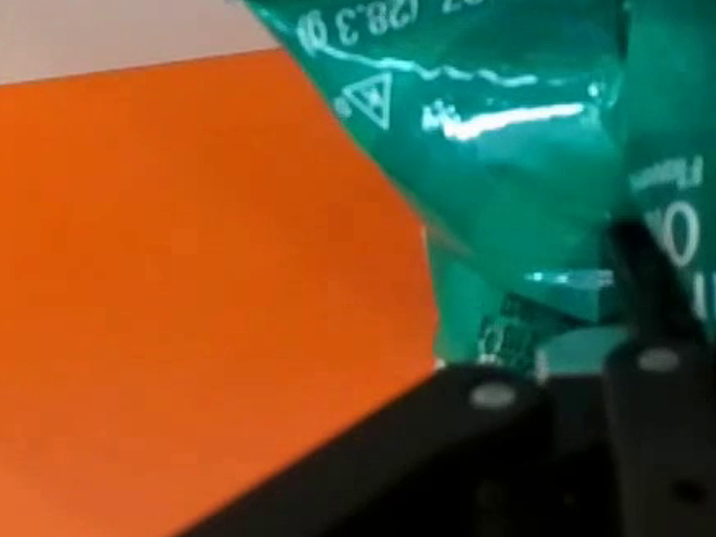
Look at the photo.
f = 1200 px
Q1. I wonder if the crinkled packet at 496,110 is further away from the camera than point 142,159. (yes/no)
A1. No

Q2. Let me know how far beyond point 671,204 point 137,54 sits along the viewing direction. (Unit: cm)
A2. Approximately 27.8 cm

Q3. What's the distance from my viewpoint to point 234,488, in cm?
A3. Approximately 41.8 cm

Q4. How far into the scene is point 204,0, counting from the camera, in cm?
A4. Approximately 36.3 cm

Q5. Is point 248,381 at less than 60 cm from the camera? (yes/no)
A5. Yes

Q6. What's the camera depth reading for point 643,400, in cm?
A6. Approximately 11.9 cm

